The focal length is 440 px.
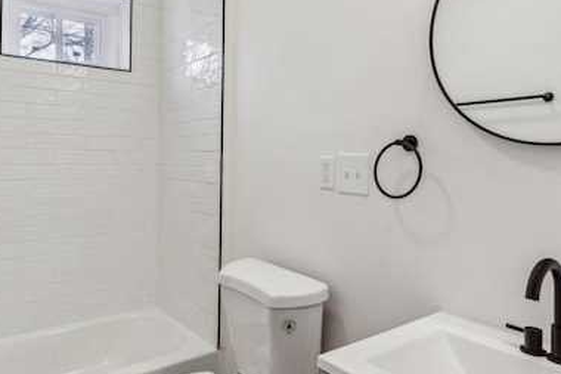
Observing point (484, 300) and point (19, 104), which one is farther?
point (19, 104)

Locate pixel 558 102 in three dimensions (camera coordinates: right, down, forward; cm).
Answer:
(62, -19, 102)

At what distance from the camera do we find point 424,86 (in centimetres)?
129

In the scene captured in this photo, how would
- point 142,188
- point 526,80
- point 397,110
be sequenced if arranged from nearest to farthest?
point 526,80 < point 397,110 < point 142,188

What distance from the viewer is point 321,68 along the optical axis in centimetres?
159

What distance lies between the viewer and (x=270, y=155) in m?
1.85

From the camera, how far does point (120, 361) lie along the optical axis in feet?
8.17

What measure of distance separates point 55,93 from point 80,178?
0.48 meters

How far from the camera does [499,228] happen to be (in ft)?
3.78

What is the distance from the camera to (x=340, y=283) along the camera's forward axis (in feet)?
5.13

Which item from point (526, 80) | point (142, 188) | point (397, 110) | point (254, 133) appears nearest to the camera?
point (526, 80)

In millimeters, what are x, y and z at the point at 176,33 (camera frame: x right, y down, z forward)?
(-606, -891, 2441)

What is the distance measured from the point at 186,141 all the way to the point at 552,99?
175 cm

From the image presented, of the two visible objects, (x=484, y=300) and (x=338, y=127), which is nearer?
(x=484, y=300)

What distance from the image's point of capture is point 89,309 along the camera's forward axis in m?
2.48

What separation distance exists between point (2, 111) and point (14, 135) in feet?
0.43

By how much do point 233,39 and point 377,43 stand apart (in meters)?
0.85

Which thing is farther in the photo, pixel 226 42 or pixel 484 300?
pixel 226 42

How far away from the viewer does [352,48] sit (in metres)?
1.48

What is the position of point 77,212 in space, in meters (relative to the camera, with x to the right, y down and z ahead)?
(-1.14, 0.14, 2.39)

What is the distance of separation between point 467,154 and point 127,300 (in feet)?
7.03

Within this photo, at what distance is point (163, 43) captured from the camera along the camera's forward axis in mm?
2577

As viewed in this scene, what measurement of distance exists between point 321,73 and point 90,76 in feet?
4.82
